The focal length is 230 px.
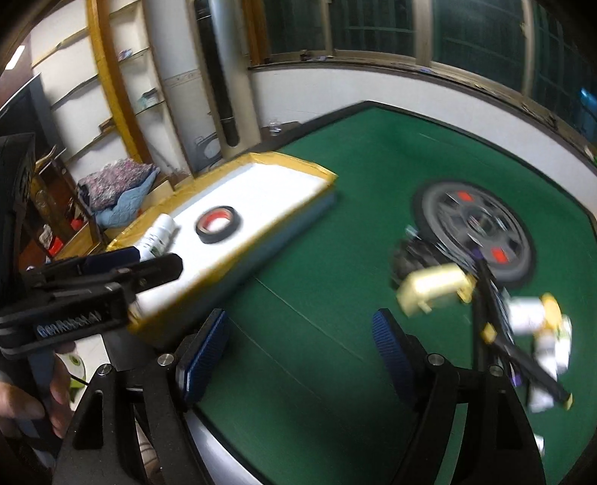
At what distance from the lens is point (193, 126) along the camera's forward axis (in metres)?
1.68

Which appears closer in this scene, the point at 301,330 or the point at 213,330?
the point at 213,330

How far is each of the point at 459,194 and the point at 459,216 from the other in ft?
0.18

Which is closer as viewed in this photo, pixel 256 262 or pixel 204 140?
pixel 256 262

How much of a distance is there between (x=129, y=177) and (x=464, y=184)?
5.468 feet

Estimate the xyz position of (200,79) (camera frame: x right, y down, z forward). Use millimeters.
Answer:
(-828, -1407, 1502)

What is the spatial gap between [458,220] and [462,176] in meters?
0.14

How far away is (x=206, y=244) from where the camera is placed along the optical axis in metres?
0.26

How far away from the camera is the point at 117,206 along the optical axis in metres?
1.09

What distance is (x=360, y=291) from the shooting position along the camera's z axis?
20.3 centimetres

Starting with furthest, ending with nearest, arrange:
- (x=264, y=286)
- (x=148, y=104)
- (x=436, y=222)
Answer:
(x=148, y=104) > (x=436, y=222) > (x=264, y=286)

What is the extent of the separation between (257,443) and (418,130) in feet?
2.06

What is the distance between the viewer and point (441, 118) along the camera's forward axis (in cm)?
97.8

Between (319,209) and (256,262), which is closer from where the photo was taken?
(256,262)

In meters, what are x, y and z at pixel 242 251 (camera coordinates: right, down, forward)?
(-0.050, 0.008, 0.201)

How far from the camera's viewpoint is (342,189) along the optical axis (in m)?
0.31

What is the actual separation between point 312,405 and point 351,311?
0.284 ft

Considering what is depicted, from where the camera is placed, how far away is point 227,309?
8.01 inches

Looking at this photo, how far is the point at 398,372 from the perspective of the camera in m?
0.07

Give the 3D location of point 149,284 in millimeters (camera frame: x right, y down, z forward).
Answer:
(-85, 23, 111)

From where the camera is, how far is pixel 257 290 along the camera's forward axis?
0.21 metres

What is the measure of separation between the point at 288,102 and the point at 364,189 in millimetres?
1653

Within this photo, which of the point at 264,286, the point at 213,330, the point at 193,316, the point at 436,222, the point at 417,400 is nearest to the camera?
the point at 417,400
